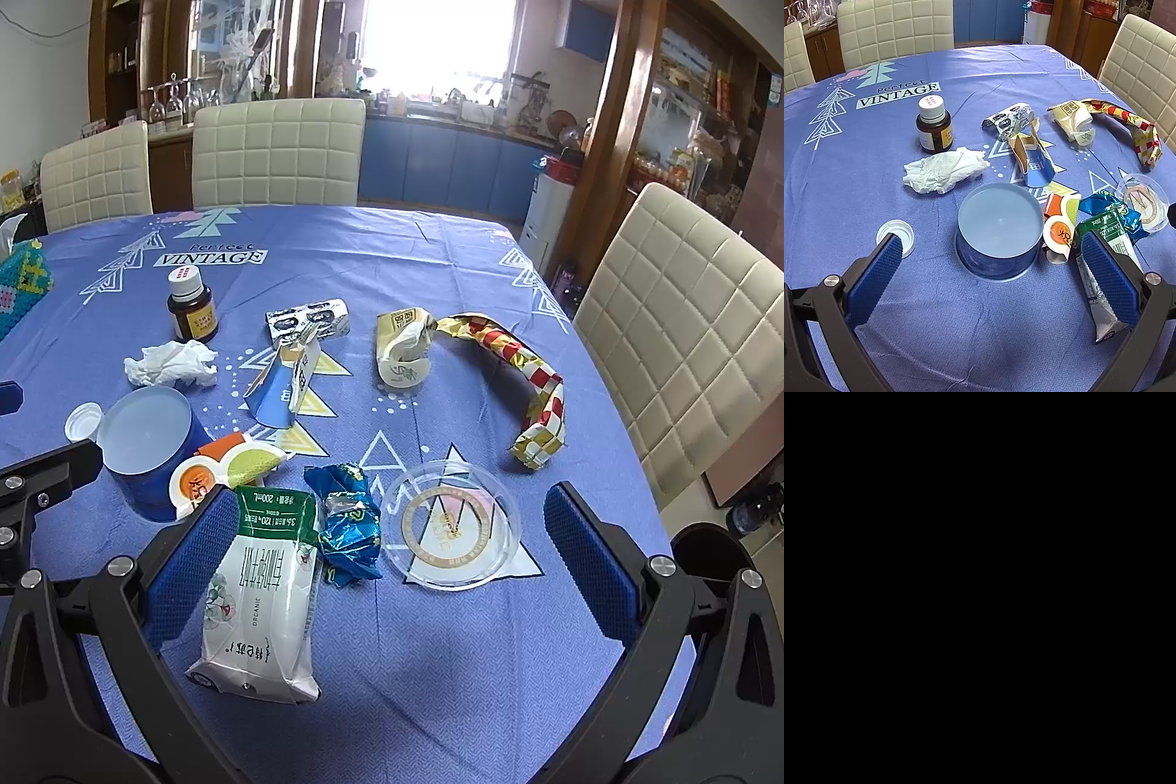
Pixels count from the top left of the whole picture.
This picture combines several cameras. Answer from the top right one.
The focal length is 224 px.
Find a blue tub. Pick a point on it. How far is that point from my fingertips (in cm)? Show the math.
Where the fingertips would meet: pixel (991, 227), depth ≈ 13.1 cm
Blue tub: pixel (1000, 227), depth ≈ 17.4 cm
Ahead = object depth - fingertip depth = 17.4 - 13.1 = 4.3 cm
Right of the fingertips ≈ 0.7 cm
Down from the fingertips ≈ 1.1 cm
Distance = √(ahead² + right² + down²) = √(4.3² + 0.7² + 1.1²) = 4.5 cm
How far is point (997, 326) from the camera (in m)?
0.158
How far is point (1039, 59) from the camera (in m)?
0.527
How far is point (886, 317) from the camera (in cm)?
15.3
